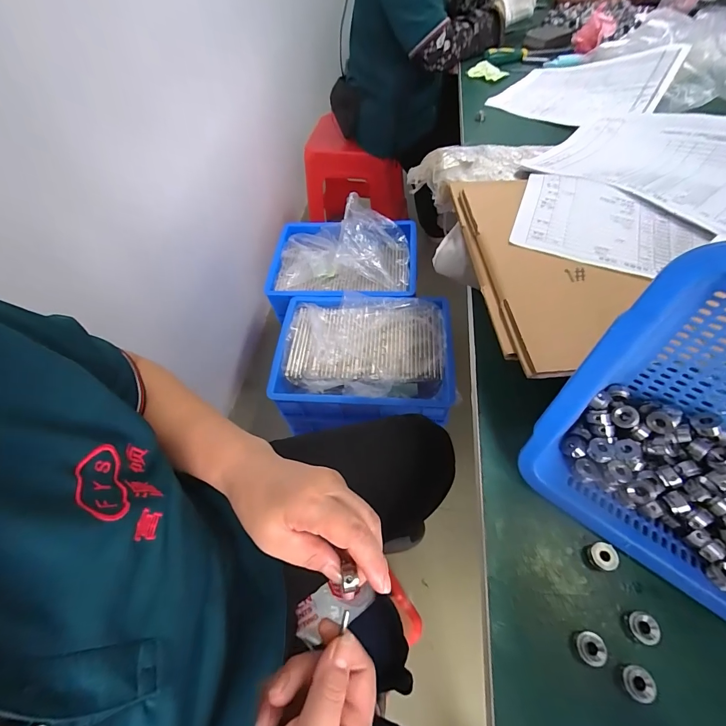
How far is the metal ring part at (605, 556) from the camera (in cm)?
28.7
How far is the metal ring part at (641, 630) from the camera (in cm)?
26.0
